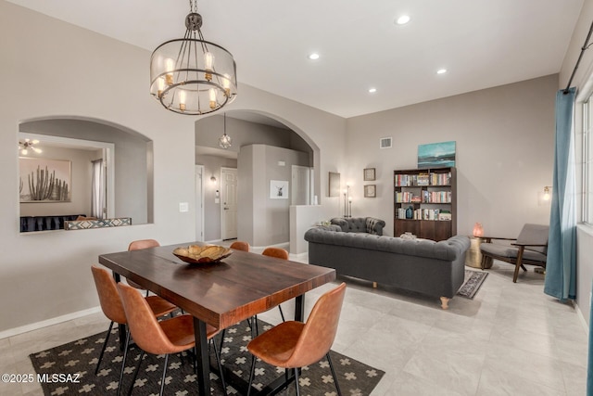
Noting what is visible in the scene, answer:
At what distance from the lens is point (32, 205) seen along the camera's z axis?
16.0 ft

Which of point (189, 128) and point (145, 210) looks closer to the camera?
point (189, 128)

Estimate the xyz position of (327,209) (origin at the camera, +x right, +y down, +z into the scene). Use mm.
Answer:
(734, 263, 6855)

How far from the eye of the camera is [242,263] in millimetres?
2252

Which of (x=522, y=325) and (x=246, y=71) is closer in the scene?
(x=522, y=325)

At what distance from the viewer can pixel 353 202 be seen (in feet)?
24.0

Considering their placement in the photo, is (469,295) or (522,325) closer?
(522,325)

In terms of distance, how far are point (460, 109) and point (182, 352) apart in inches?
242

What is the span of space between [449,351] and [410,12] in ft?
10.8

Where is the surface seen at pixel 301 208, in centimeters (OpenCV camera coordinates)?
(11, 22, 618)

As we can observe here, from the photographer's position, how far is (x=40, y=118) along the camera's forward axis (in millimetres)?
3021

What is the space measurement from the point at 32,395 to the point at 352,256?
329 cm

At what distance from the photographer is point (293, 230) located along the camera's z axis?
617 centimetres

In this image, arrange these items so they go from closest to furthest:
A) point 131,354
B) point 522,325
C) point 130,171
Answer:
point 131,354 → point 522,325 → point 130,171

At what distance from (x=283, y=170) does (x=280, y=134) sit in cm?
139

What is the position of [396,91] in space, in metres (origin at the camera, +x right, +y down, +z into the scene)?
(1.88, -2.02, 5.49)

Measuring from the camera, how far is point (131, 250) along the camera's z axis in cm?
279

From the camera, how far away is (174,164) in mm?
4039

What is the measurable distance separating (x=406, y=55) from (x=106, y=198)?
5.35m

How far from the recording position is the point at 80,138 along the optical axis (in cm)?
472

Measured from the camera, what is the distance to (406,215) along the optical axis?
6.15 metres

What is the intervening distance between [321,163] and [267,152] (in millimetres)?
1421

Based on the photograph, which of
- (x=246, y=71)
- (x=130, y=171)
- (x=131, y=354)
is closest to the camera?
(x=131, y=354)
